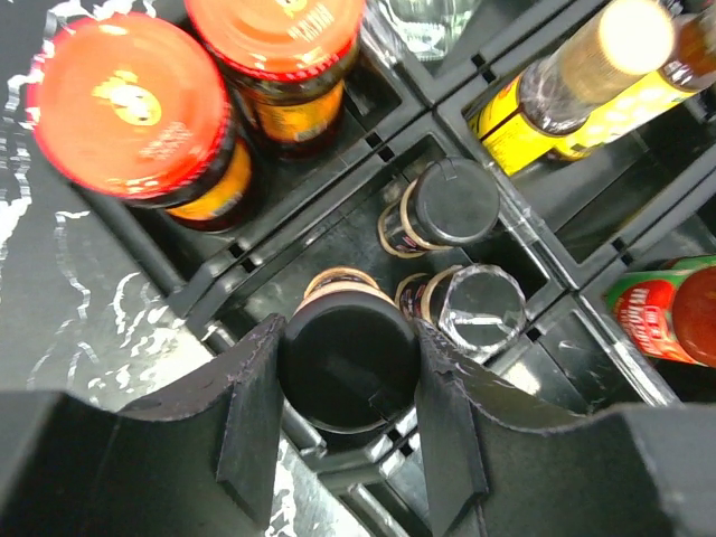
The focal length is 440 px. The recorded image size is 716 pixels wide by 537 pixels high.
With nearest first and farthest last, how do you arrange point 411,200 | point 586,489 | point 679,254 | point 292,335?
point 586,489 < point 292,335 < point 411,200 < point 679,254

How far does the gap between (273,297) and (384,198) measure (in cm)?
10.0

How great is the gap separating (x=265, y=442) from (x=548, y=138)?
0.18 metres

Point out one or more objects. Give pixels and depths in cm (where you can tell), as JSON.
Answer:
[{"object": "black-capped shaker", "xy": [350, 378], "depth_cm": 12.2}, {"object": "clear-lidded jar", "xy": [478, 308]}]

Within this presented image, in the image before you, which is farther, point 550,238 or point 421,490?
point 421,490

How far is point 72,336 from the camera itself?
0.912ft

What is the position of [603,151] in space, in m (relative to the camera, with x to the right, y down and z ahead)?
(0.179, -0.089, 0.317)

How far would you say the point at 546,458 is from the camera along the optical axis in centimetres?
4.8

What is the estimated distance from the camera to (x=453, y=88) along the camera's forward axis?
221 millimetres

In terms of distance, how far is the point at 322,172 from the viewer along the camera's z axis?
0.716 ft

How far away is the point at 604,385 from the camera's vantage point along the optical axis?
264 millimetres

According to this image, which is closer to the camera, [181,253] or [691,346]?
[691,346]

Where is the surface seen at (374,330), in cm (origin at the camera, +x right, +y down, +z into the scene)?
(0.4, 1.6, 12.1)

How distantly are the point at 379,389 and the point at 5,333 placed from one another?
0.28 m

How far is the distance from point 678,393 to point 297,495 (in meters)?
0.26

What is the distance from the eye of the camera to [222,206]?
0.23 m

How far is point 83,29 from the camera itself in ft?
0.49

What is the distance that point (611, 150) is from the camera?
0.32m
